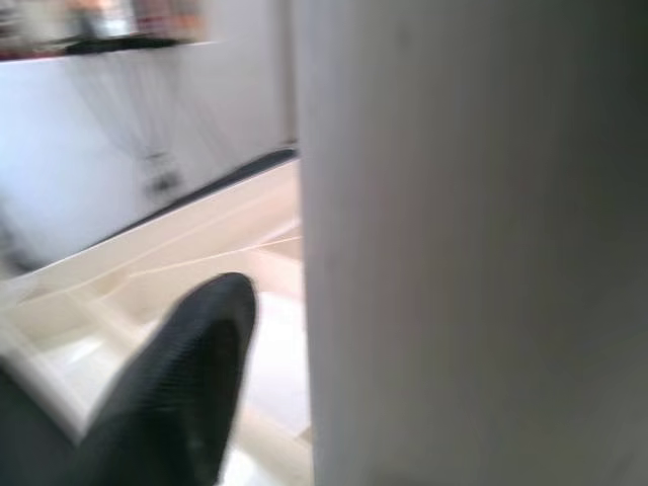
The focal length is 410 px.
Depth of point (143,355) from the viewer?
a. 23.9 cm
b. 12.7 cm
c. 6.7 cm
c
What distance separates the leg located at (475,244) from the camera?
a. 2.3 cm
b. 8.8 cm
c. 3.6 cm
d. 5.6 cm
c
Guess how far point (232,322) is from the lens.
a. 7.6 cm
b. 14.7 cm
a
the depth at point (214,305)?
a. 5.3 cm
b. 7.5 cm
b
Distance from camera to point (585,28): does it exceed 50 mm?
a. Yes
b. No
b
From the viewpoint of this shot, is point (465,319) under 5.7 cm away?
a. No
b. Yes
b
